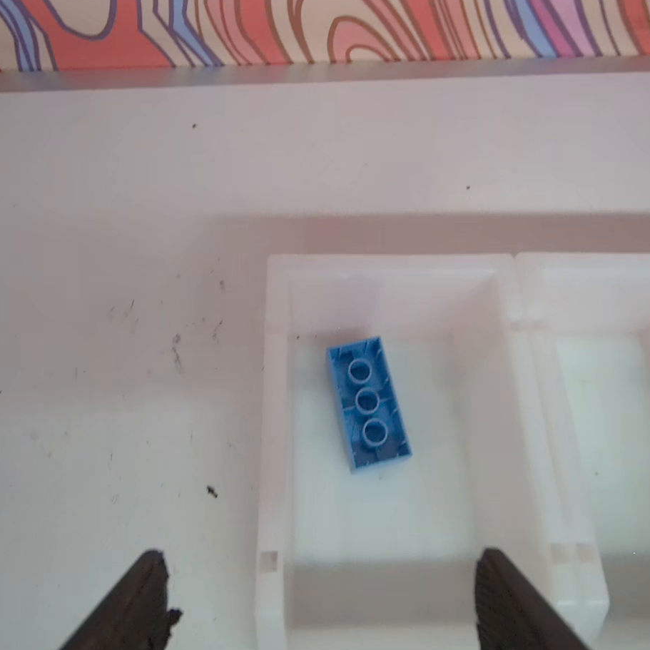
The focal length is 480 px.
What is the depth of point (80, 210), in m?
0.33
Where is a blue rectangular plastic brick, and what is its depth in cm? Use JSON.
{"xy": [367, 403], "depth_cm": 26.6}
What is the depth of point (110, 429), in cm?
27.4
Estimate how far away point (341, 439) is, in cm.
27.2
